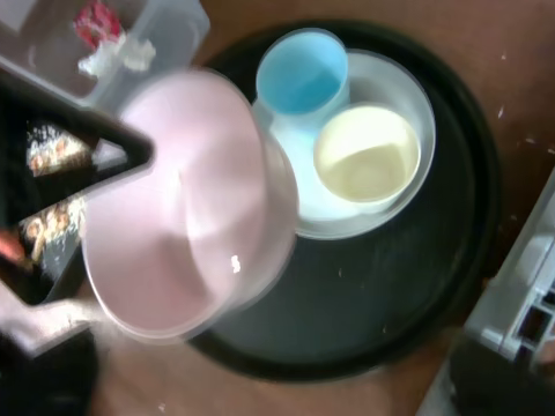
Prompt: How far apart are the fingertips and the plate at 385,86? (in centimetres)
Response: 33

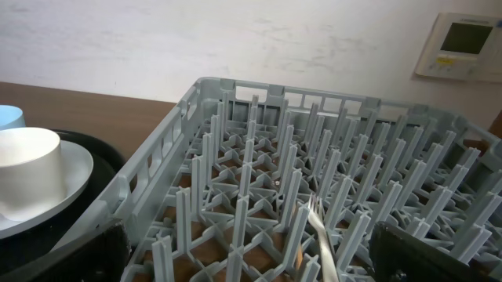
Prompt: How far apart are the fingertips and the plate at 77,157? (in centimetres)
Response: 37

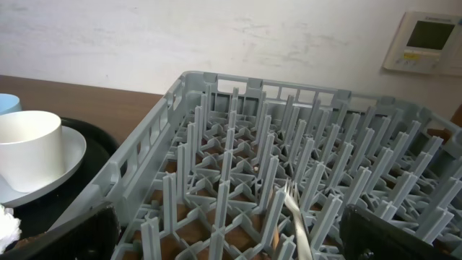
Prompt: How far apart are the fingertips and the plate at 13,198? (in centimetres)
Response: 32

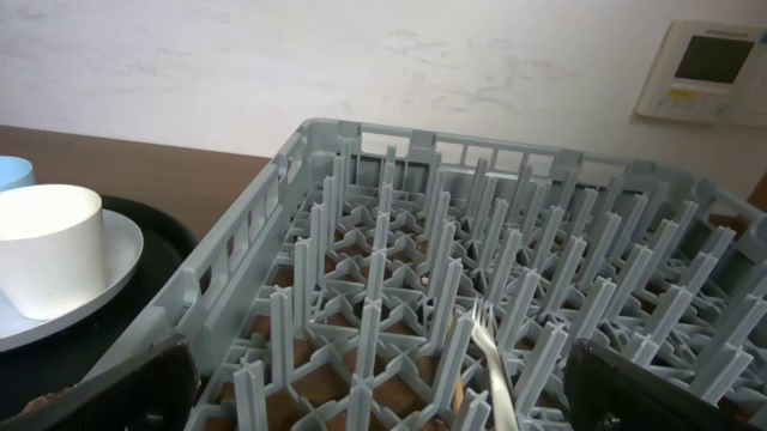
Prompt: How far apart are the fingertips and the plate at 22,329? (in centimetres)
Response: 32

